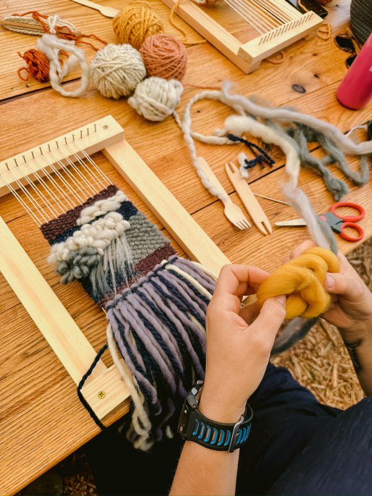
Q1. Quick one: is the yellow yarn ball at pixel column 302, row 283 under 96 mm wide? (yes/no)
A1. yes

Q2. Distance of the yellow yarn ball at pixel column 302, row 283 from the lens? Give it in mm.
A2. 536 mm

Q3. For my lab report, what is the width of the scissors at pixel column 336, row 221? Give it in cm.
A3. 5.3 cm

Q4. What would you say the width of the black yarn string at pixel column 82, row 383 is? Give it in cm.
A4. 0.5 cm

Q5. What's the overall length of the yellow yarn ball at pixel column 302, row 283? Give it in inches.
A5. 3.9 in

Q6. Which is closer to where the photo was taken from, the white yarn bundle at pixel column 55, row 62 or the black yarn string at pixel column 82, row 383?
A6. the black yarn string

